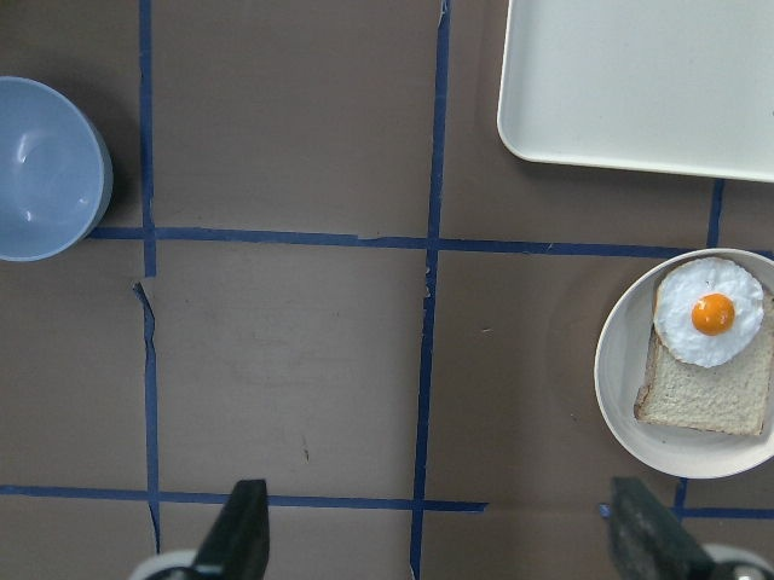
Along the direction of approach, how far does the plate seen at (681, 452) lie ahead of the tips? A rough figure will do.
33 centimeters
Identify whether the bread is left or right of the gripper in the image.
Right
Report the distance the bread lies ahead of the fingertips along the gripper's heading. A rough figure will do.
32 centimeters
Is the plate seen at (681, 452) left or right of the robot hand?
Right
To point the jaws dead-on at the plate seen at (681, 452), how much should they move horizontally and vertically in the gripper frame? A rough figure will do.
Right by 24 centimeters; down by 12 centimeters
